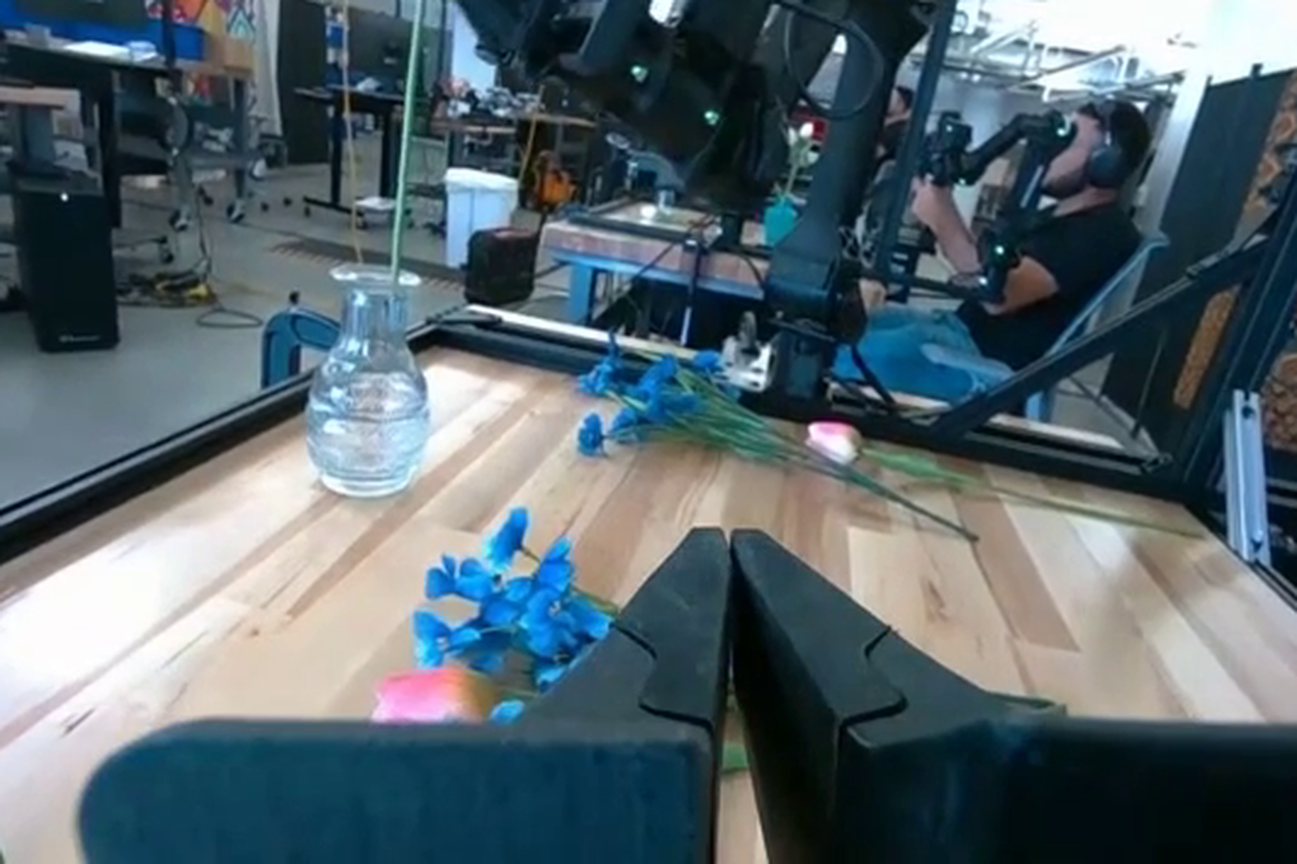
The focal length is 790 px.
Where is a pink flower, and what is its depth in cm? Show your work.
Position in the image: (444, 694)
Edge pixels: (378, 694), (500, 694)
Span in pixels = 500 - 378 = 122 px
Physical span ≈ 4.5 cm
Depth = focal length · physical span / span in pixels = 790 · 4.5 / 122 = 29.1 cm
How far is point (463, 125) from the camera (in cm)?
480.3
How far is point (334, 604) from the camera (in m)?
0.38
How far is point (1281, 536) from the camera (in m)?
0.69
